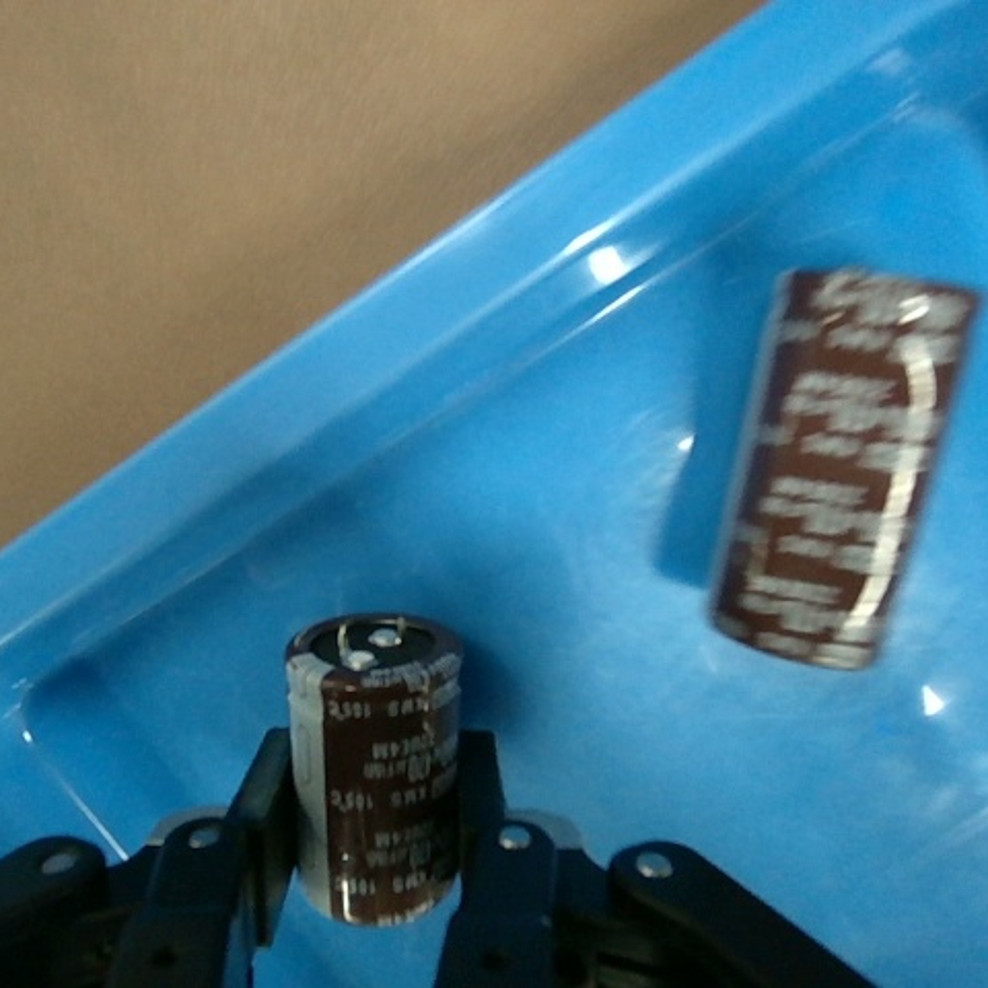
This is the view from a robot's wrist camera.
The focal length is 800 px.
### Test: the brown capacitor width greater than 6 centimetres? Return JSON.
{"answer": false}

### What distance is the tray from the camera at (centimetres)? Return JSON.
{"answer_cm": 15.2}

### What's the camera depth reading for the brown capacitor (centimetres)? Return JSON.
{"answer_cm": 12.6}

